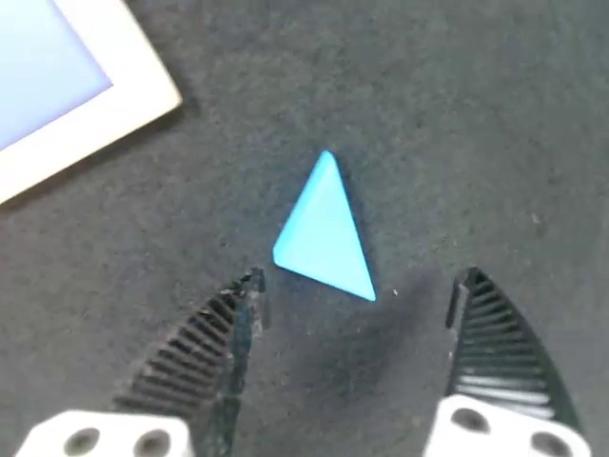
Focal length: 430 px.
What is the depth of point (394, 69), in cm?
11.5
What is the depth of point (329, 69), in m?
0.114
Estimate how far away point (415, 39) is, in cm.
11.3
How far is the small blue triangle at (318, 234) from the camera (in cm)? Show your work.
Real span ≈ 2.6 cm
Edge pixels: (273, 248), (354, 224)
Span in the image = √((354 − 273)² + (248 − 224)²) = 84 px
Depth = focal length × real span / span in the image = 430 × 2.6 / 84 = 13.3 cm
